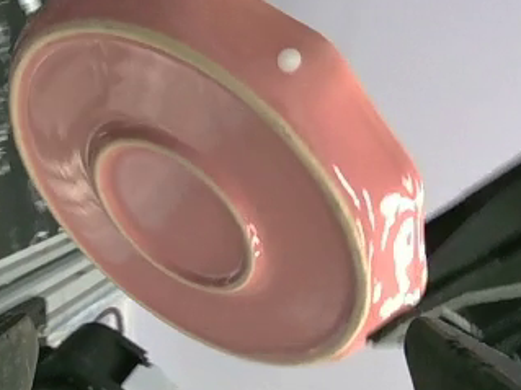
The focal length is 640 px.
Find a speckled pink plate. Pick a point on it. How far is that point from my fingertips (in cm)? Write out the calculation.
Where the fingertips would meet: pixel (224, 326), depth ≈ 14.9 cm
Speckled pink plate: pixel (203, 141), depth ≈ 21.0 cm
Ahead = object depth − fingertip depth = 21.0 − 14.9 = 6.1 cm
Right of the fingertips ≈ -0.8 cm
Down from the fingertips ≈ -5.3 cm
Distance = √(ahead² + right² + down²) = √(6.1² + (-0.8)² + (-5.3)²) = 8.1 cm
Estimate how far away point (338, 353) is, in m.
0.245
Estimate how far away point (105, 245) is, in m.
0.293
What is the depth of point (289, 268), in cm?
23.0
